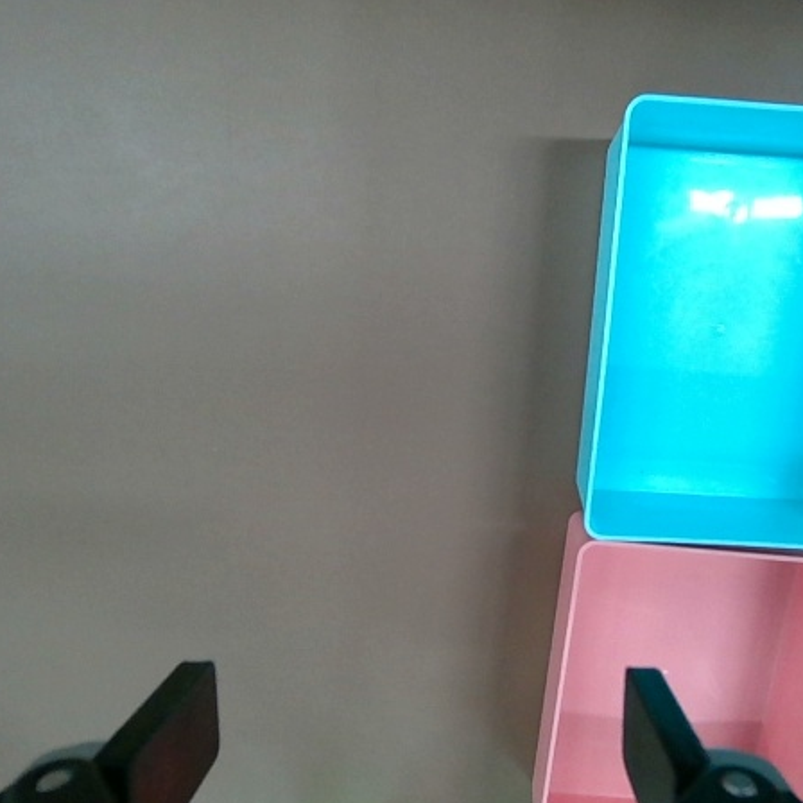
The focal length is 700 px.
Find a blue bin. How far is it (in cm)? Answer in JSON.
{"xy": [777, 233], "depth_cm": 58.6}
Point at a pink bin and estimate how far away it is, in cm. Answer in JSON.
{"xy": [751, 633], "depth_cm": 66.1}
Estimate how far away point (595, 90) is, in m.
0.557
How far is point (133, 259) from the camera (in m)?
0.581
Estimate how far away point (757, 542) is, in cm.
54.0
